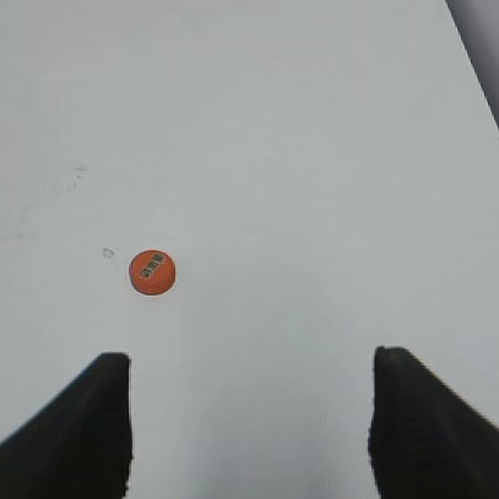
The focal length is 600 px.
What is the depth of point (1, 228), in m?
0.406
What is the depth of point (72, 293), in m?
0.381
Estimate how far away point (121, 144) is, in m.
0.464
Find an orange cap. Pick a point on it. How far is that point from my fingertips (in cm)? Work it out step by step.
Where the fingertips would meet: at (255, 398), depth ≈ 12.1 cm
Orange cap: at (153, 272), depth ≈ 38.0 cm
Ahead = object depth − fingertip depth = 38.0 − 12.1 = 25.9 cm
Right of the fingertips ≈ -6.7 cm
Down from the fingertips ≈ -2.5 cm
Total distance = √(ahead² + right² + down²) = √(25.9² + (-6.7)² + (-2.5)²) = 26.9 cm
